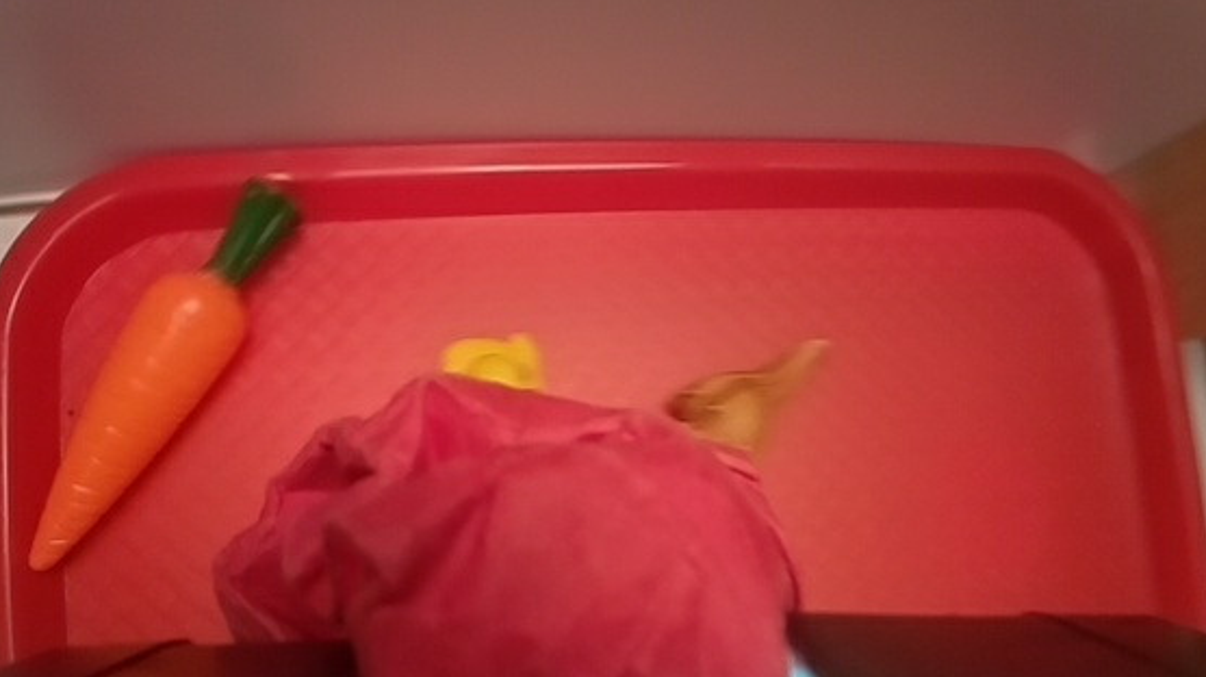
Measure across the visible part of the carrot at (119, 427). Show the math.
Actual span ≈ 12.9 cm
Opposite edges: (29, 563), (277, 191)
Apparent span = sqrt((277 - 29)^2 + (563 - 191)^2) = 447 px
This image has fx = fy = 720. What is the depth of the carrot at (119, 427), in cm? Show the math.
Distance from the camera = focal length * actual span / apparent span = 720 * 12.9 / 447 = 20.8 cm
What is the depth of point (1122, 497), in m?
0.27
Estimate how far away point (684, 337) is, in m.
0.24
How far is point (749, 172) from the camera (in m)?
0.24
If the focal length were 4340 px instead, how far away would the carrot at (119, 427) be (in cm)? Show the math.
Distance from the camera = focal length * actual span / apparent span = 4340 * 12.9 / 447 = 125.2 cm
